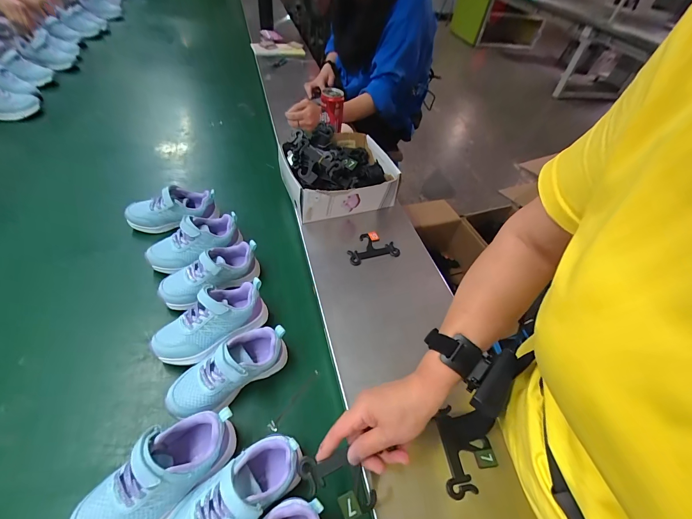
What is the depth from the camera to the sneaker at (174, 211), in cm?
62.6
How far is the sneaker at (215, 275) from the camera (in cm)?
52.5
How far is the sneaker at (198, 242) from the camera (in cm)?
56.5
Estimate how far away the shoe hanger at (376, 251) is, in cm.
62.3
